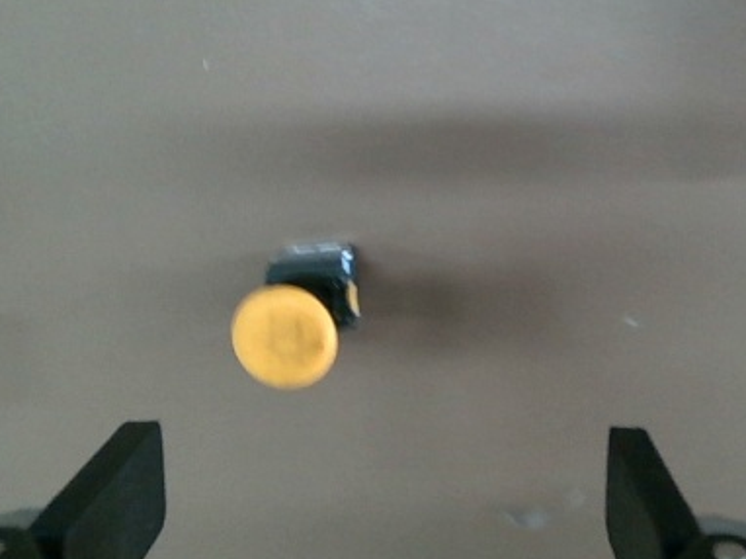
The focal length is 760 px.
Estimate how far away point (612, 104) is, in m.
0.34
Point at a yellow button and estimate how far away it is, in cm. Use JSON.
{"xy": [284, 325], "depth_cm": 27.8}
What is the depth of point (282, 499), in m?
0.38
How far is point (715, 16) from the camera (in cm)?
33.0
